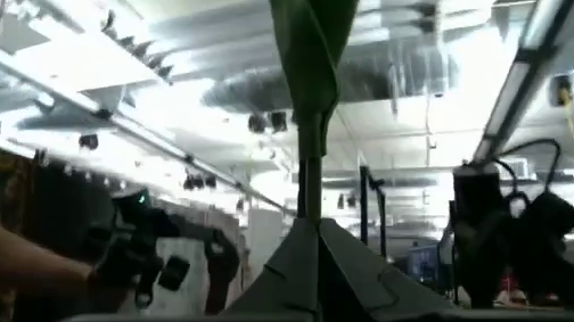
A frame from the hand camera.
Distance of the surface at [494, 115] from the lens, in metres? around 2.759 metres
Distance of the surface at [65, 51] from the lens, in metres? around 2.767 metres
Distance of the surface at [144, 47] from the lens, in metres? around 2.761 metres
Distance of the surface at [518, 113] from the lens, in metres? around 2.610 metres
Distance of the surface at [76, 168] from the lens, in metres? around 2.341 metres
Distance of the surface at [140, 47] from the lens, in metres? around 2.765 metres
